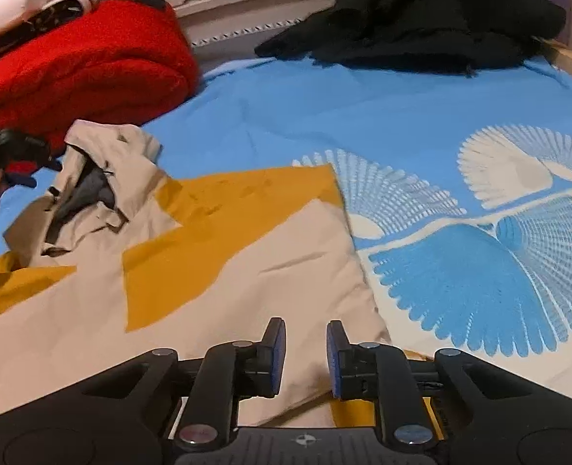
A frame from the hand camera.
Operator: How much distance separates the camera from the blue bed sheet located at (407, 120)?
Robot: 49.8 cm.
Operator: Need depth of the red blanket located at (85, 66) from the camera.
Robot: 52.2 cm.
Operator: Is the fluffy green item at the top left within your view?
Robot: There is a fluffy item at the top left, but it is red rather than green.
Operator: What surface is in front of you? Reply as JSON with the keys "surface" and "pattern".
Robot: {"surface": "blue fabric sheet", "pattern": "white fan-like and scalloped shapes"}
Operator: Tell me the distance from the viewpoint to the spot at (456, 96).
Robot: 53.5 cm.
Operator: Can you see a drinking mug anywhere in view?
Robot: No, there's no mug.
